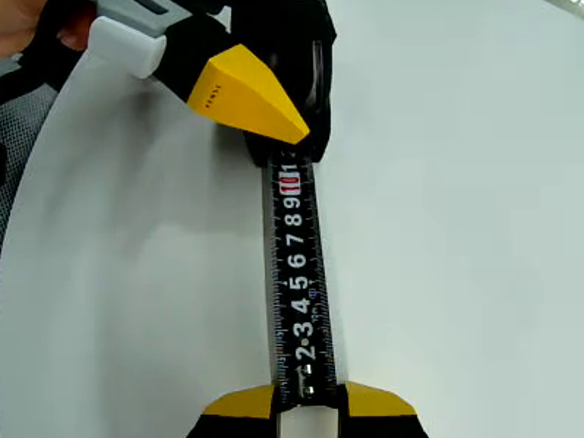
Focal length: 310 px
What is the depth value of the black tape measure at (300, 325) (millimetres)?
116 mm
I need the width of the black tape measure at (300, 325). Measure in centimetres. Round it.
2 cm
